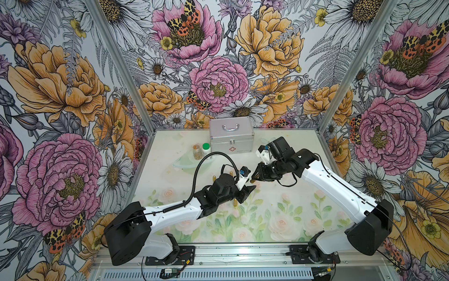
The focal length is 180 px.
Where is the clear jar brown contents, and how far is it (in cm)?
(197, 152), 103.8 cm
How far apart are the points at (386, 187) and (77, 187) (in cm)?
124.2
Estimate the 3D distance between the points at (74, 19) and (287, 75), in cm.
94.7
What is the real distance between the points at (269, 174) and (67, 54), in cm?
83.2
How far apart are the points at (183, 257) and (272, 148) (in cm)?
58.6
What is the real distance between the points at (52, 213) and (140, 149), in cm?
59.6
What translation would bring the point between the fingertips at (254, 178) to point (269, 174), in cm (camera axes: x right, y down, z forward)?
4.3, -3.5, -9.7
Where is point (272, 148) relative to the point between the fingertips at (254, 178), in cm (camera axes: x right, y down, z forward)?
4.6, -13.2, -14.1
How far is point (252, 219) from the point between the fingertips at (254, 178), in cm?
22.9
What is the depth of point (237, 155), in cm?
108.6
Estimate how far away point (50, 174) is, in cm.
56.1
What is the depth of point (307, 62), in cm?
92.2
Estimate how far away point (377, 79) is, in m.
0.809
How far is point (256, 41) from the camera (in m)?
0.852
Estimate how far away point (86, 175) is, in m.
0.707
